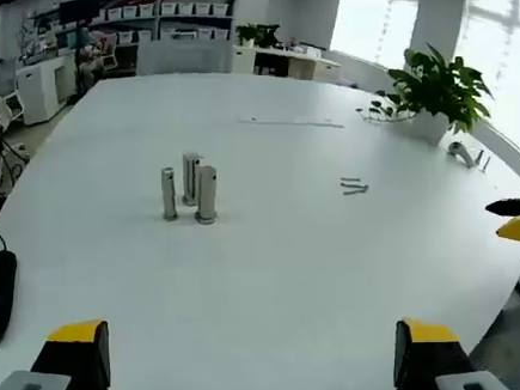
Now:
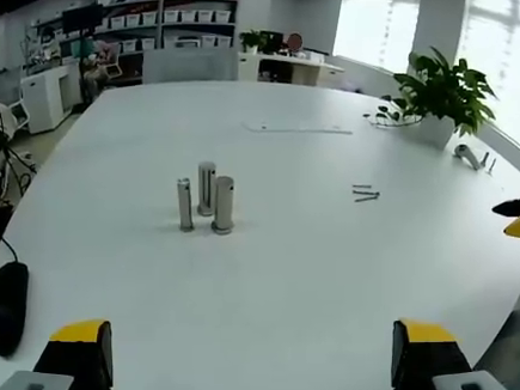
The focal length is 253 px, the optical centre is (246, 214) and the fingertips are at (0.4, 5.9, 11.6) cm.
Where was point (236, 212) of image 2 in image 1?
[221, 203]
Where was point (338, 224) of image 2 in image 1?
[327, 217]
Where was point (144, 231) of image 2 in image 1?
[129, 221]
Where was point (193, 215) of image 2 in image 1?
[177, 205]
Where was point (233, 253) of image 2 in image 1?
[219, 244]
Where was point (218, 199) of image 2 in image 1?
[201, 188]
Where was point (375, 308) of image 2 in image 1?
[368, 305]
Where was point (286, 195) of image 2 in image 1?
[274, 187]
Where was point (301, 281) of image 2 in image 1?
[288, 274]
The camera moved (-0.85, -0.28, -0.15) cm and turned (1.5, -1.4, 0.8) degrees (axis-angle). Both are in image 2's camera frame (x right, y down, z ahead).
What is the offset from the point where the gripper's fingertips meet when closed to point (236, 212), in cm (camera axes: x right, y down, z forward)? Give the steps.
Same point in image 1: (221, 203)
Lens distortion: small
Without the rotation = (221, 203) rotated by (-1.5, 1.4, -0.8) degrees = (227, 210)
Disparity in x = 227 - 236 = -9 px, too small to triangulate
Depth by eye ≈ 32.0 cm
Right of the camera = (x - centre x) · depth / focal length = (236 - 246) · 32.0 / 253 = -1.3 cm
Down from the camera = (y - centre y) · depth / focal length = (212 - 214) · 32.0 / 253 = -0.3 cm
From the fingertips = (right, down, depth) - fingertips = (-1.3, -0.3, 32.0) - (0.4, 5.9, 11.6) = (-1.7, -6.2, 20.4) cm
Between the fingers? no
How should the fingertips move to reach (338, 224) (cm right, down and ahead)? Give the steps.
Same point in image 1: (327, 217)
Lens distortion: small
Without the rotation = (327, 217) rotated by (-1.5, 1.4, -0.8) degrees = (334, 222)
Disparity in x = 334 - 338 = -4 px, too small to triangulate
Depth by eye ≈ 32.2 cm
Right of the camera ≈ 12.3 cm
Down from the camera ≈ 1.4 cm
From the fingertips = (right, down, depth) - fingertips = (12.3, 1.4, 32.2) - (0.4, 5.9, 11.6) = (11.9, -4.5, 20.6) cm
Between the fingers? no
